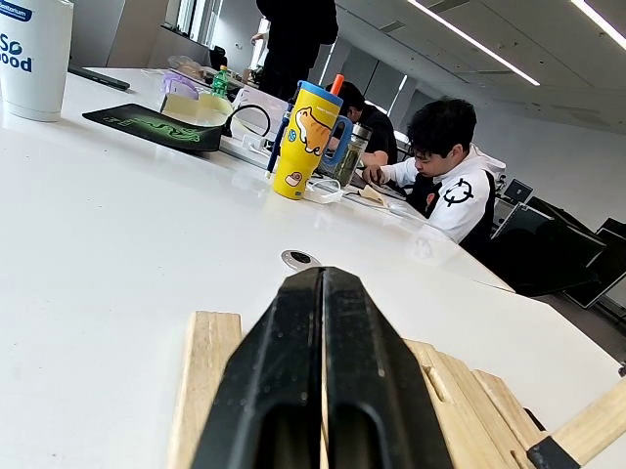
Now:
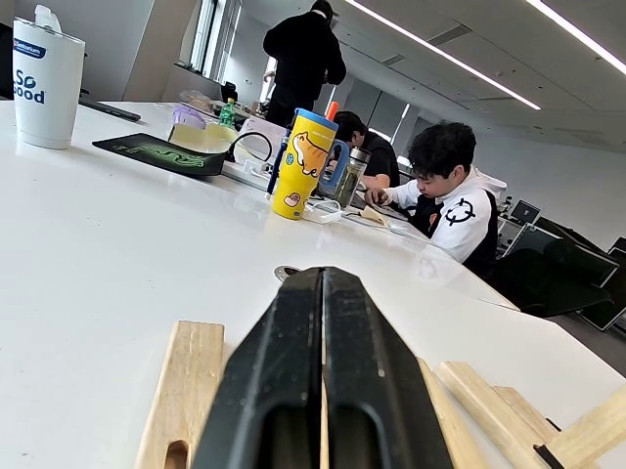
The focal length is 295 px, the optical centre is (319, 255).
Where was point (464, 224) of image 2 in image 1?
[462, 205]
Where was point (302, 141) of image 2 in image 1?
[305, 116]
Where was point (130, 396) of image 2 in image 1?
[153, 389]
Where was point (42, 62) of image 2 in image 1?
[28, 25]
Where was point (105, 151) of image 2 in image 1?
[97, 124]
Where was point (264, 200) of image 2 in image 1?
[264, 179]
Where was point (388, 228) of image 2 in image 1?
[388, 208]
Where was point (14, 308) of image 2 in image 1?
[23, 299]
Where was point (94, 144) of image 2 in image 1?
[84, 115]
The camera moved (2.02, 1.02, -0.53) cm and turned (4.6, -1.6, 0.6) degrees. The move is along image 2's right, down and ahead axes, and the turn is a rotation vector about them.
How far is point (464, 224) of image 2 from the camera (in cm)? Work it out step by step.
Same point in image 1: (462, 205)
Lens distortion: small
Without the rotation = (462, 205) rotated by (-4.6, 1.6, -0.6) degrees = (470, 227)
Parallax in x = 470 − 464 = 6 px, too small to triangulate
Estimated depth ≈ 99.2 cm
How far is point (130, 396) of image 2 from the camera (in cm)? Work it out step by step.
Same point in image 1: (153, 389)
Lens distortion: small
Without the rotation = (153, 389) rotated by (-4.6, 1.6, -0.6) degrees = (159, 418)
Parallax in x = 159 − 130 = 29 px
Pixels from centre = 159 − 319 = -160 px
Depth = (focal length × move right − pixels from centre × move ahead) / parallax = (295 × 2.02 − (-160) × (-0.53)) / 29 = (595.9 − 84.8) / 29 = 511.1 / 29 = 17.6 cm
